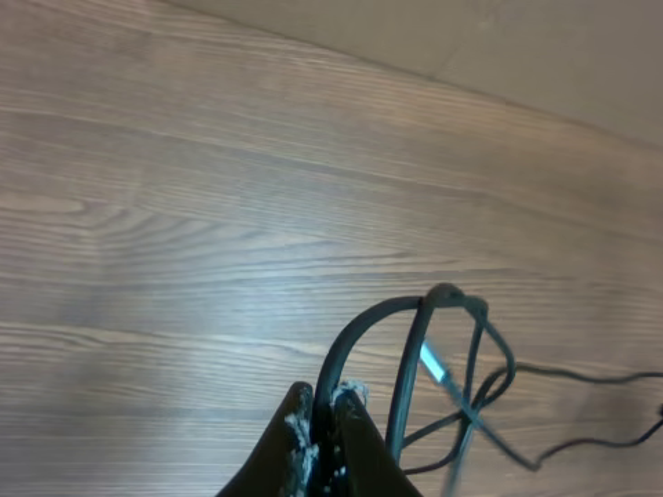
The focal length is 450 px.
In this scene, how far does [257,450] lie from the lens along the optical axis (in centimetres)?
6.5

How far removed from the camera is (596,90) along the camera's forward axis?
0.637 meters

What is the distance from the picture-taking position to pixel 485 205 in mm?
620

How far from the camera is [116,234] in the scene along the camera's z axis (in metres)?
0.451

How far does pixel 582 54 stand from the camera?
1.874 ft

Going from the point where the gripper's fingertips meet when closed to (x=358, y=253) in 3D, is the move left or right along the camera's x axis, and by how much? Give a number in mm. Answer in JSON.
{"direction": "right", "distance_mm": 33}

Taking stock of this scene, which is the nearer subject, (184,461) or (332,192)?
(184,461)

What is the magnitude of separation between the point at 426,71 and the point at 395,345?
1.231 ft

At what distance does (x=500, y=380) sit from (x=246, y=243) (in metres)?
0.364

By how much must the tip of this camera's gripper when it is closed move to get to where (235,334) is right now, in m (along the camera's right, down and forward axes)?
(-0.100, 0.057, 0.376)

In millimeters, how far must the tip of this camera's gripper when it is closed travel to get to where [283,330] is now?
402

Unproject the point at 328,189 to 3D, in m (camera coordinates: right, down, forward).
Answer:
(-0.004, -0.071, 0.542)

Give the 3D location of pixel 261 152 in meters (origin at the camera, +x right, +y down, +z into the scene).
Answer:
(-0.081, -0.112, 0.522)

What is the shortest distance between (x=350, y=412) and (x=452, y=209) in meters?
0.551

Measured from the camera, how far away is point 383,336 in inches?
20.83

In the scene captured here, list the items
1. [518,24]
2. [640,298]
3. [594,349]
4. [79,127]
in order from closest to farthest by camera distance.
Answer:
[79,127] → [518,24] → [594,349] → [640,298]

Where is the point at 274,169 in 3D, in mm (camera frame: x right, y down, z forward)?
(-67, -92, 524)

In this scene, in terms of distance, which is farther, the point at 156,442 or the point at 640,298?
the point at 640,298

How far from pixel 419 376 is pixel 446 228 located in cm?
19.3

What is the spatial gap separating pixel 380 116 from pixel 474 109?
157 millimetres

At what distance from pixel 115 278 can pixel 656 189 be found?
0.835 m

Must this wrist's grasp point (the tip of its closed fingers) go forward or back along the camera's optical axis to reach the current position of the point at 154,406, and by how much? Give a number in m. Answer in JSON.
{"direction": "forward", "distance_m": 0.337}

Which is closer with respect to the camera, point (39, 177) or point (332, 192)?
point (39, 177)

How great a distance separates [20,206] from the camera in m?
0.426

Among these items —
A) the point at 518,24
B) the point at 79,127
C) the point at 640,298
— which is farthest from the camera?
the point at 640,298

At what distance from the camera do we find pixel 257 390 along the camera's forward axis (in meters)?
0.468

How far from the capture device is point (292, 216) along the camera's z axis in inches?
20.45
